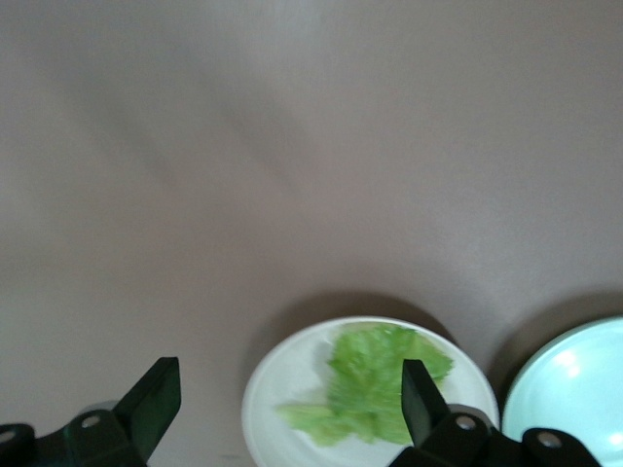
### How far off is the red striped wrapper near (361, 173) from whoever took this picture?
I can't find the red striped wrapper in this picture.

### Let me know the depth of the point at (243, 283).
around 341 millimetres

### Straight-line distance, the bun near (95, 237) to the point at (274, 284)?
I can't tell, because I don't see any bun.

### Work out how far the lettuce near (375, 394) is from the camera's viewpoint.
around 342 millimetres

